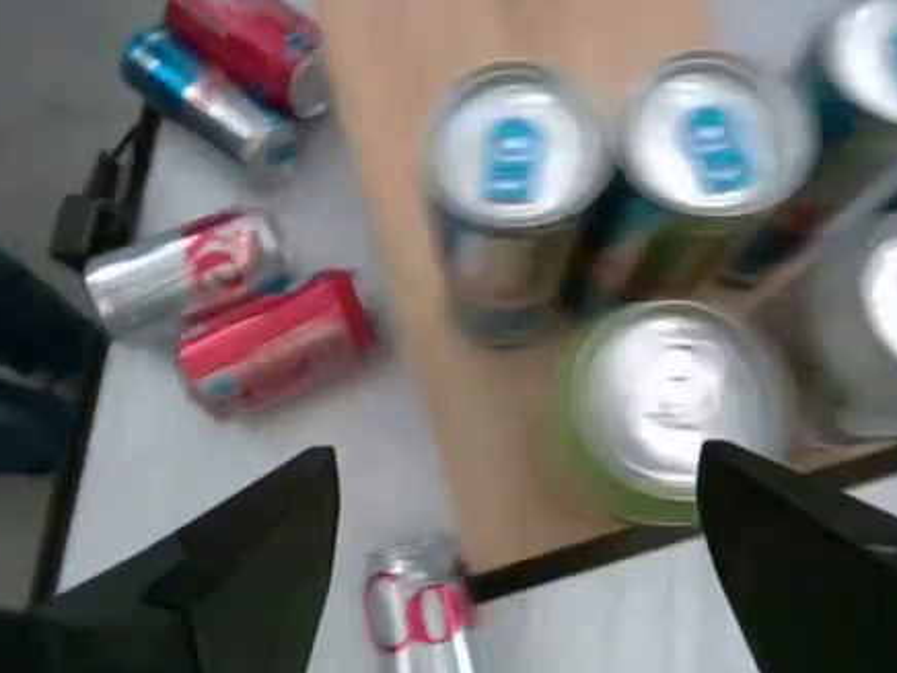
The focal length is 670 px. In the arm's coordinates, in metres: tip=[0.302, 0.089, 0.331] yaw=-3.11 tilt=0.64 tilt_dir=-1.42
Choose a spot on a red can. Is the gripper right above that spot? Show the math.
Red can: at (280, 346)
Going straight down, the gripper lands at: (522, 530)
Offset right in the picture ≈ -0.142 m
Offset up in the picture ≈ 0.110 m
Picture right, in the arm's axes = (cos(yaw), sin(yaw)) = (cos(-3.11), sin(-3.11)) = (-1.000, -0.032)
Picture up, in the arm's axes = (-sin(yaw), cos(yaw)) = (0.032, -1.000)
Move = offset right × picture right + offset up × picture up = -0.142 × (-1.000, -0.032) + 0.110 × (0.032, -1.000) = (0.146, -0.105) m
Goal = tip + move = (0.302, 0.089) + (0.146, -0.105) = (0.448, -0.016) m
Length of the move = √(0.146² + (-0.105)²) = 0.180 m
Lined up (within 0.02 m)? 0.180 ≥ 0.02, so no
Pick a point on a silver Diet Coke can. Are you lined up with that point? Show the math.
Silver Diet Coke can: at (198, 268)
Going straight down, the gripper lands at: (522, 530)
Offset right in the picture ≈ -0.197 m
Offset up in the picture ≈ 0.160 m
Picture right, in the arm's axes = (cos(yaw), sin(yaw)) = (cos(-3.11), sin(-3.11)) = (-1.000, -0.032)
Picture up, in the arm's axes = (-sin(yaw), cos(yaw)) = (0.032, -1.000)
Move = offset right × picture right + offset up × picture up = -0.197 × (-1.000, -0.032) + 0.160 × (0.032, -1.000) = (0.202, -0.154) m
Goal = tip + move = (0.302, 0.089) + (0.202, -0.154) = (0.504, -0.065) m
Length of the move = √(0.202² + (-0.154)²) = 0.254 m
Lined up (within 0.02 m)? 0.254 ≥ 0.02, so no
